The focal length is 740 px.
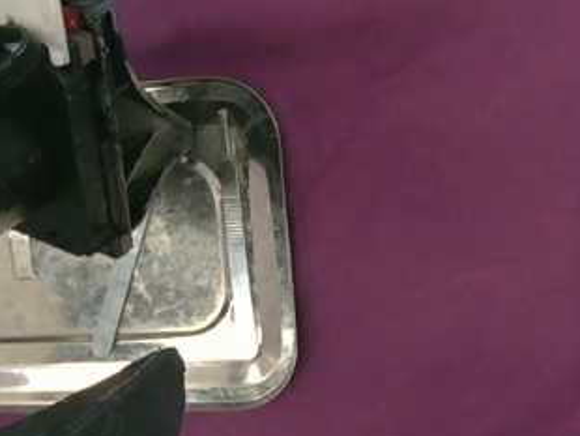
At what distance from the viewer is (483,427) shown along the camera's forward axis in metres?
0.349

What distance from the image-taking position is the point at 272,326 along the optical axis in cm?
37.3

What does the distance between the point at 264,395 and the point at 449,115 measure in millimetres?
168

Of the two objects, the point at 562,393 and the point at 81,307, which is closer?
the point at 562,393

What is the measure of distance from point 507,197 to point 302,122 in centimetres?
10.5

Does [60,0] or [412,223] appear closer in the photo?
[60,0]

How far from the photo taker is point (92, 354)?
40.7 centimetres

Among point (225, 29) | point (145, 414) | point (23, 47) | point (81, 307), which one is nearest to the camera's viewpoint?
point (145, 414)

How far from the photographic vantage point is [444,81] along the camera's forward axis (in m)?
0.343

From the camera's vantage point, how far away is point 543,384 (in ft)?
1.112

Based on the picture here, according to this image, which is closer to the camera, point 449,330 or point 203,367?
point 449,330

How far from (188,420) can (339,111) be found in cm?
18.2

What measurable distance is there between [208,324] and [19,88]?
173 mm

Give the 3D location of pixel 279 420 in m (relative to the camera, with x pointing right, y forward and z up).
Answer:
(-0.005, 0.383, -0.106)

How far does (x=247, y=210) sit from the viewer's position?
37.4 cm

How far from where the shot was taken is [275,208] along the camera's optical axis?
1.210 feet

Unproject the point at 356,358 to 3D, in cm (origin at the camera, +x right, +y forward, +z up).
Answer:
(3.4, 36.6, -7.1)

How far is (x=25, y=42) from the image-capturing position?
0.243m

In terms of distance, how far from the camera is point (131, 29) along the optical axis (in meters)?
0.385

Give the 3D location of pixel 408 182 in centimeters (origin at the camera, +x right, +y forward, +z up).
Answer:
(5.7, 35.1, 1.7)

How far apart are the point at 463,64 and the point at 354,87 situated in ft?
0.171

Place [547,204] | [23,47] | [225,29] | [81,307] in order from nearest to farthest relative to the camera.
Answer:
[23,47] < [547,204] < [225,29] < [81,307]

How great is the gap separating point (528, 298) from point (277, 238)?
12.6cm
